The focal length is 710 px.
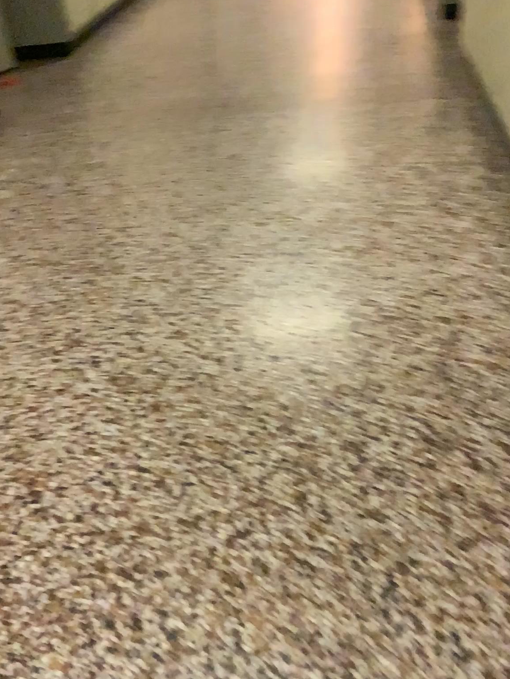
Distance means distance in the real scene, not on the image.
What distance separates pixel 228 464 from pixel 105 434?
0.35 m

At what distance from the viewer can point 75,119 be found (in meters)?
4.02

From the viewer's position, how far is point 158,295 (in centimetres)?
235

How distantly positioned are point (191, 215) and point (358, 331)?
1048 mm

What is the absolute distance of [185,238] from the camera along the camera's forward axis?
2669 millimetres

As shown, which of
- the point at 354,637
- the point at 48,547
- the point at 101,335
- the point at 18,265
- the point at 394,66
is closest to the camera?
the point at 354,637

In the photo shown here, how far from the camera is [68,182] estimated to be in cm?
325

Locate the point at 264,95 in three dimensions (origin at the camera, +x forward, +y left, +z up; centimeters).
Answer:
(410, -6, 141)

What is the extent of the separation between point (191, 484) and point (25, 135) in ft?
9.39

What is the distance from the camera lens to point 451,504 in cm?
151

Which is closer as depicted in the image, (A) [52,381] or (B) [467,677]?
(B) [467,677]

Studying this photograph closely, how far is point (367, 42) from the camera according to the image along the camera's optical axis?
15.8 feet

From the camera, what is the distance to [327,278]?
7.70ft

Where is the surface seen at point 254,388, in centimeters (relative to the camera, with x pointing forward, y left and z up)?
(191, 0, -13)

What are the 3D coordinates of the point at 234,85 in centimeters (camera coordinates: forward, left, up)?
(432, 12, 154)

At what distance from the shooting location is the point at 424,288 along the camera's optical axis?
7.32 feet

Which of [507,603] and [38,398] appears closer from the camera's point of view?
[507,603]

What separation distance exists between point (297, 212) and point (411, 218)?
439 millimetres

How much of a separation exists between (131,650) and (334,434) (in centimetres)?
69

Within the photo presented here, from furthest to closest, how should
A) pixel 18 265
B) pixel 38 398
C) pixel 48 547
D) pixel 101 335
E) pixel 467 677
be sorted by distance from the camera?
pixel 18 265, pixel 101 335, pixel 38 398, pixel 48 547, pixel 467 677

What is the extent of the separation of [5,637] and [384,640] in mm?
722

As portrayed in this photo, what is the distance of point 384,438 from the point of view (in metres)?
1.70

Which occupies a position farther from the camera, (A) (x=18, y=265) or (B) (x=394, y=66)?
(B) (x=394, y=66)
